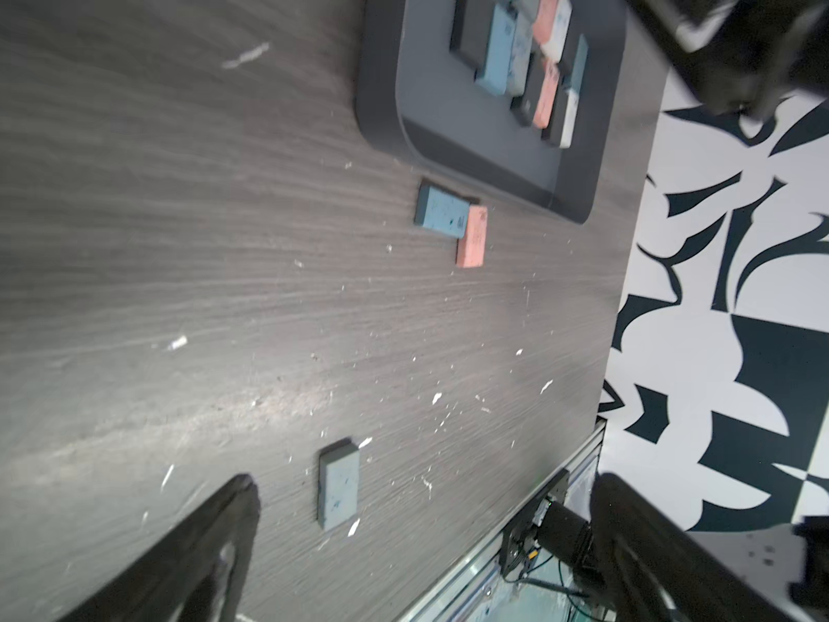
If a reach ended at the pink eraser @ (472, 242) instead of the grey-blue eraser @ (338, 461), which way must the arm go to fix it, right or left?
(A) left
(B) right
(A)
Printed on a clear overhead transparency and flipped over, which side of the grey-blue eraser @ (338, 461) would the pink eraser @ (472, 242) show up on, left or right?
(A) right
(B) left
(B)
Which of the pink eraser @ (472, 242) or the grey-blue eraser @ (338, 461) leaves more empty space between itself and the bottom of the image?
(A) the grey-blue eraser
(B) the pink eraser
(B)
